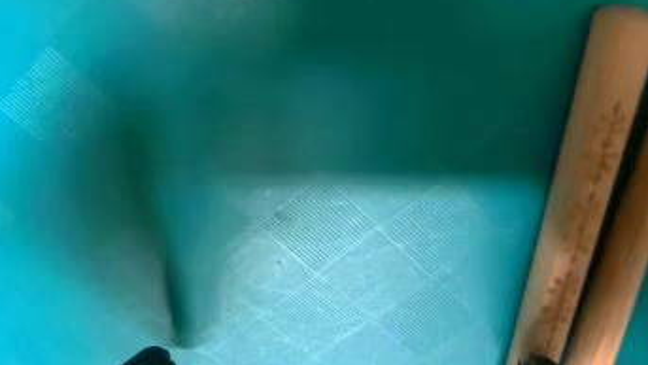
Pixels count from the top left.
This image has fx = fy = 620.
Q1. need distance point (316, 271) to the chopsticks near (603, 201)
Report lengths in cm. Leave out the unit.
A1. 4.5

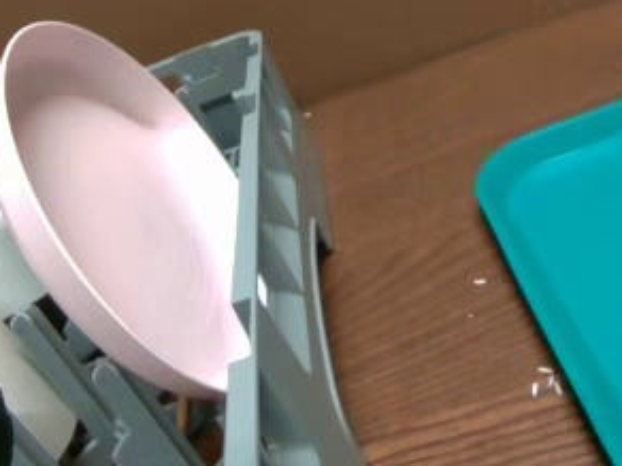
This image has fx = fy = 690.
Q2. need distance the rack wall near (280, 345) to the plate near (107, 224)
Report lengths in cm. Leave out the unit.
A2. 9.5

